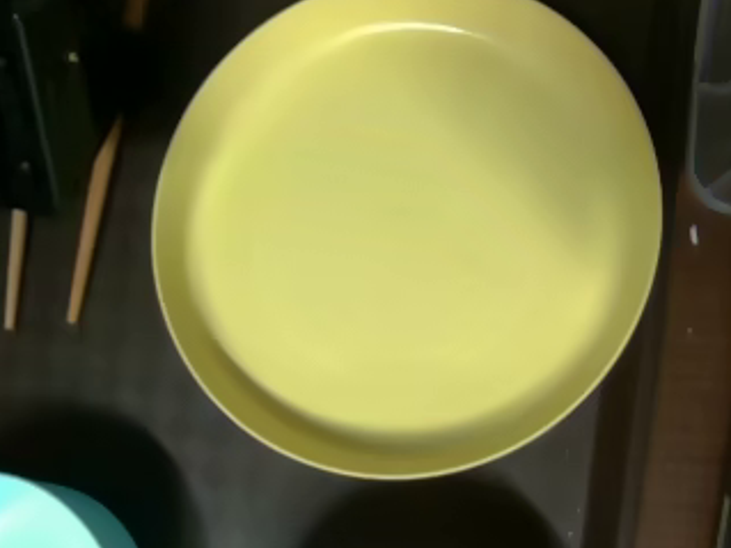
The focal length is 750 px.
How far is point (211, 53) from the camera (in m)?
0.310
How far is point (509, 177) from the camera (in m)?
0.275
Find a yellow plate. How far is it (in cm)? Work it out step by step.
Location: (411, 200)
Edges: (154, 226), (661, 226)
Span in pixels = 661 - 154 = 507 px
Actual span ≈ 18.5 cm
Depth = focal length * actual span / span in pixels = 750 * 18.5 / 507 = 27.4 cm
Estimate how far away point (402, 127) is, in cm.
28.6
